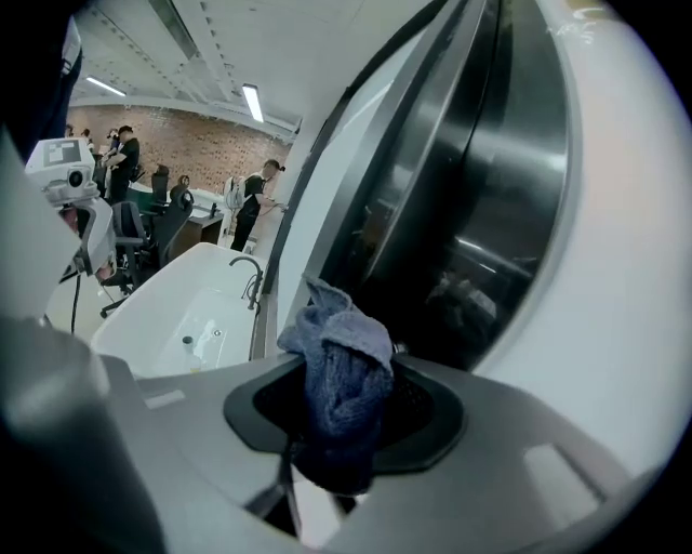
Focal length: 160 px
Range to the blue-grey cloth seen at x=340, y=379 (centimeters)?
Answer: 8.3 centimeters
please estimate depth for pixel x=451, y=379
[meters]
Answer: 0.062 meters
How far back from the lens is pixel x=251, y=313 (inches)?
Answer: 35.2 inches
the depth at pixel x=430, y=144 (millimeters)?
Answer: 87 millimeters
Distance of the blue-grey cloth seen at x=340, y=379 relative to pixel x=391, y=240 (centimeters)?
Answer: 9.1 centimeters
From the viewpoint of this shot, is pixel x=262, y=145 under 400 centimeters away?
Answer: yes
